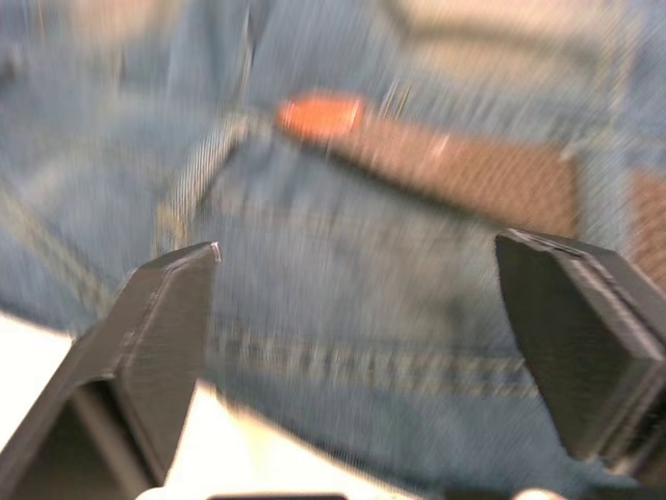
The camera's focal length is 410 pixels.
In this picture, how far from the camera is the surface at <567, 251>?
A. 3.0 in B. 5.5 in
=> A
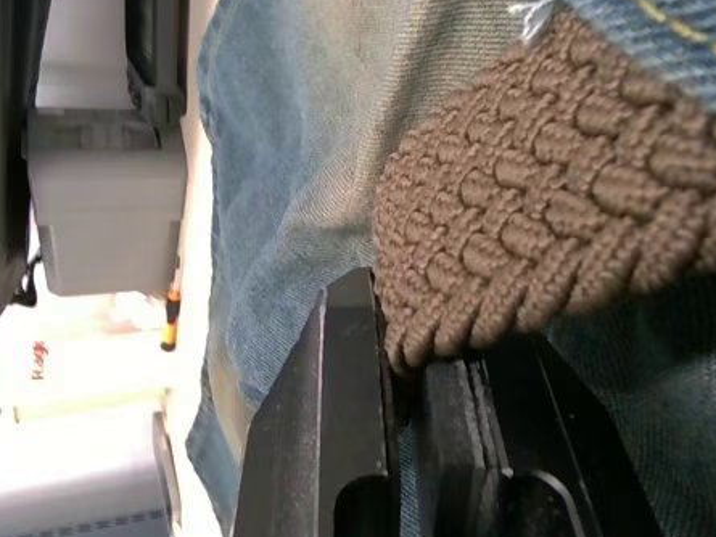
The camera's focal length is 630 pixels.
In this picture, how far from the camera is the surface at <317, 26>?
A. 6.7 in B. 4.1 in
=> A
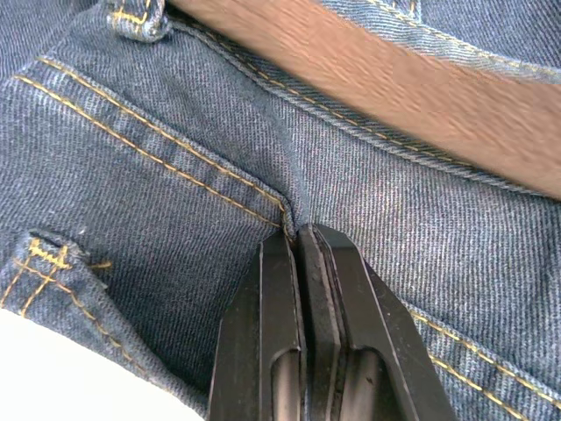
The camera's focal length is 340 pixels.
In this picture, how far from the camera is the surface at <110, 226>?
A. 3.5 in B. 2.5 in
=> A
